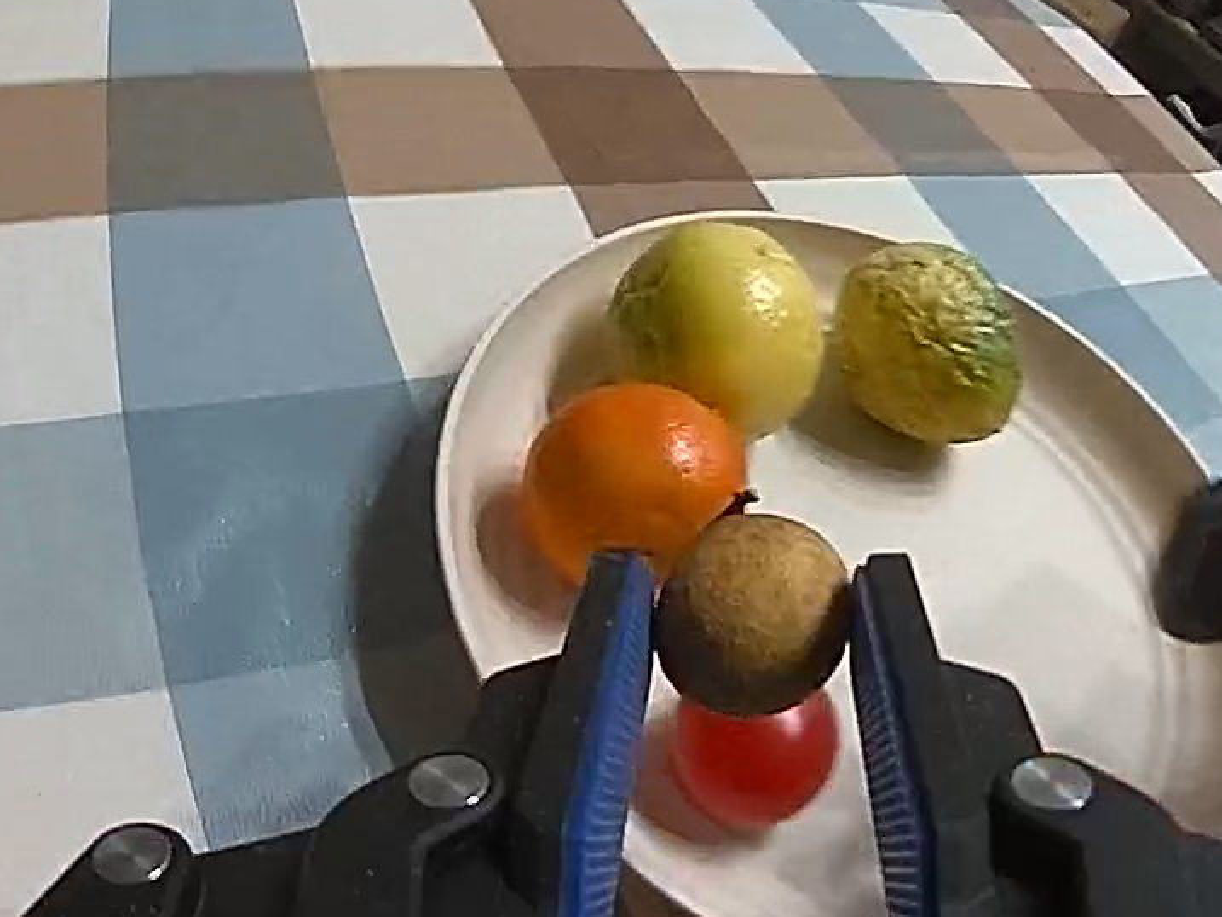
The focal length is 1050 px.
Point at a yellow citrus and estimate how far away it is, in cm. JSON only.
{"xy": [720, 309], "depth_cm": 21.3}
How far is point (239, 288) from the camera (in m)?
0.230
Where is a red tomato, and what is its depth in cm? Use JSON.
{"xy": [754, 764], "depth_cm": 16.1}
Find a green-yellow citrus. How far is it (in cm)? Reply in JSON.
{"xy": [928, 343], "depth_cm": 24.2}
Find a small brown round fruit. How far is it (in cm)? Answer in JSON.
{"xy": [754, 633], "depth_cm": 12.0}
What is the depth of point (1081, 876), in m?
0.070
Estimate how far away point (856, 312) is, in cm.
25.2
